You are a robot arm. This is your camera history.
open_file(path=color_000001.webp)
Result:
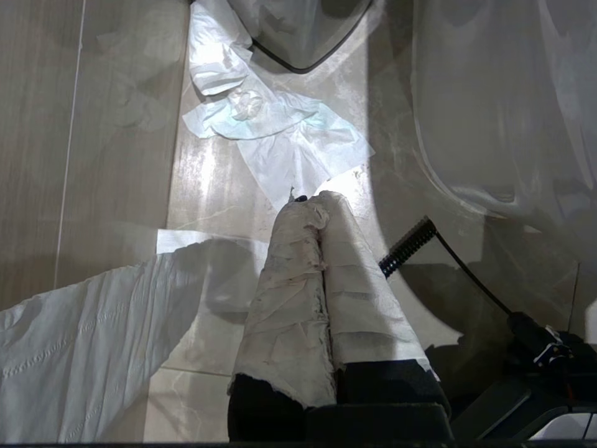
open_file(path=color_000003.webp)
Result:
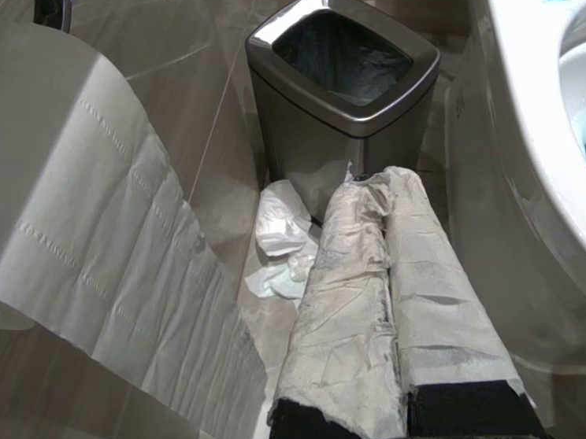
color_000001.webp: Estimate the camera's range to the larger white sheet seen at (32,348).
13.0cm
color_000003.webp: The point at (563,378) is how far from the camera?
71.2cm
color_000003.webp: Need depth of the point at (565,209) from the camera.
37.4cm
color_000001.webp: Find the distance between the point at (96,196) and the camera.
35.6cm
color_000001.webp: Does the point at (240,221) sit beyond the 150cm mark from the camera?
nope
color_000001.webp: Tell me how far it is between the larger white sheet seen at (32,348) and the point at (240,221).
46.1cm
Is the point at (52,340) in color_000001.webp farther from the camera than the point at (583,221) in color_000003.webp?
nope
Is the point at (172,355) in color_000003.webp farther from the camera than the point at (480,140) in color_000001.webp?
nope
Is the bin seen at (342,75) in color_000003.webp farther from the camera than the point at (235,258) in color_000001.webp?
yep
